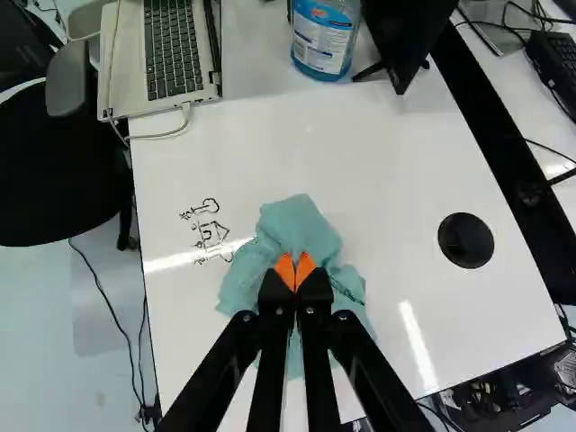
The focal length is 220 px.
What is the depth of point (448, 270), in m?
0.332
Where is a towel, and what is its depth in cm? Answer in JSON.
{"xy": [291, 227], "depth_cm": 20.3}
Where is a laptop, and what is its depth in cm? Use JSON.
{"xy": [165, 60], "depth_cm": 40.0}
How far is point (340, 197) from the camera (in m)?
0.358
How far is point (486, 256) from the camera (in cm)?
33.5
